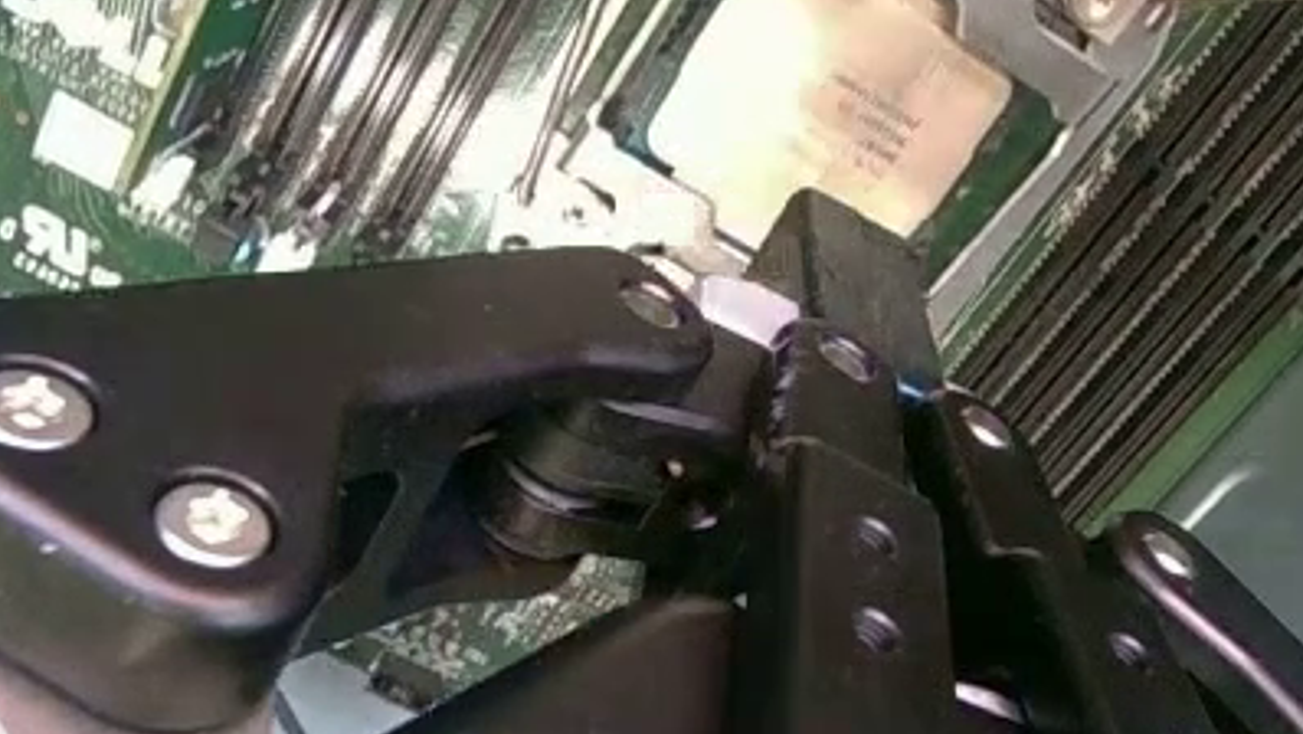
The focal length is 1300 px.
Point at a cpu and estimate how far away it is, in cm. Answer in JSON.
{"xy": [833, 90], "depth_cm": 19.0}
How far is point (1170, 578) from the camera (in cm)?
11.5
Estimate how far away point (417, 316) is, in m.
0.096
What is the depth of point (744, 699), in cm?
7.7
